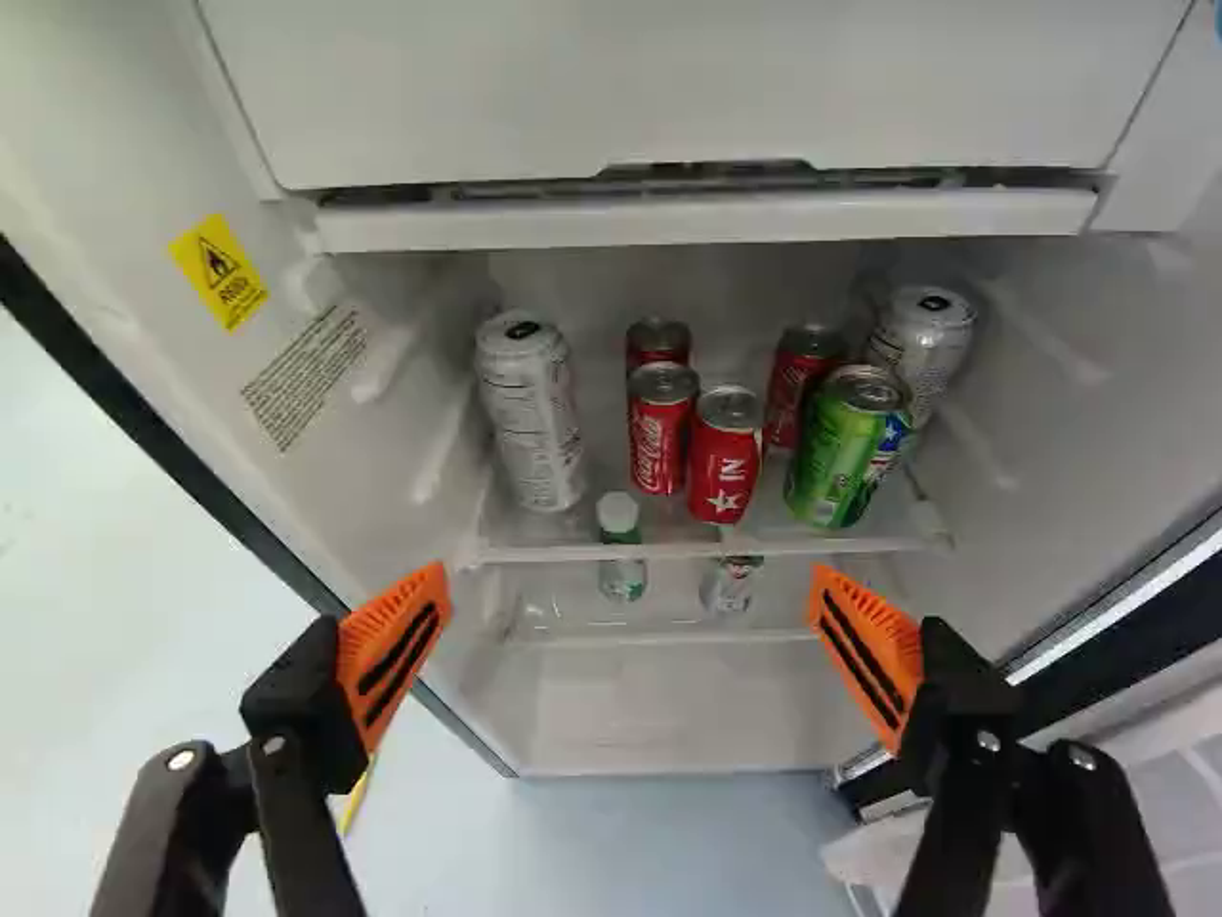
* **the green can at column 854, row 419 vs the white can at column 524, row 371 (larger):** white can
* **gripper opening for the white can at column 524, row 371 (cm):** 6
